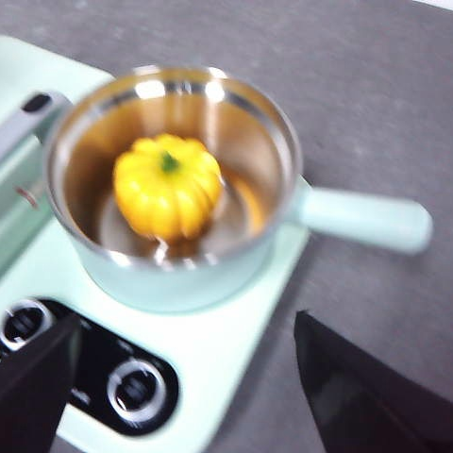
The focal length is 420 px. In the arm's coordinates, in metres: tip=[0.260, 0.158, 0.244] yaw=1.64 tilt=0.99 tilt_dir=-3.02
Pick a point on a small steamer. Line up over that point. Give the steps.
Small steamer: pixel (168, 273)
Spot straight below the gripper: (207, 433)
Offset right in the picture ≈ -0.017 m
Offset up in the picture ≈ 0.065 m
Picture right, in the arm's axes = (cos(yaw), sin(yaw)) = (cos(1.64), sin(1.64)) = (-0.069, 0.998)
Picture up, in the arm's axes = (-sin(yaw), cos(yaw)) = (-0.998, -0.069)
Move = offset right · picture right + offset up · picture up = -0.017 · (-0.069, 0.998) + 0.065 · (-0.998, -0.069) = (-0.064, -0.021) m
New position = tip + move = (0.260, 0.158) + (-0.064, -0.021) = (0.196, 0.137) m
Distance to move = √((-0.064)² + (-0.021)²) = 0.067 m
Already lined up (within 0.02 m)? 0.067 ≥ 0.02, so no
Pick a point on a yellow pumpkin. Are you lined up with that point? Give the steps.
Yellow pumpkin: pixel (166, 187)
Spot straight below the gripper: (207, 433)
Offset right in the picture ≈ -0.022 m
Offset up in the picture ≈ 0.142 m
Picture right, in the arm's axes = (cos(yaw), sin(yaw)) = (cos(1.64), sin(1.64)) = (-0.069, 0.998)
Picture up, in the arm's axes = (-sin(yaw), cos(yaw)) = (-0.998, -0.069)
Move = offset right · picture right + offset up · picture up = -0.022 · (-0.069, 0.998) + 0.142 · (-0.998, -0.069) = (-0.140, -0.032) m
New position = tip + move = (0.260, 0.158) + (-0.140, -0.032) = (0.120, 0.126) m
Distance to move = √((-0.140)² + (-0.032)²) = 0.144 m
Lined up (within 0.02 m)? 0.144 ≥ 0.02, so no
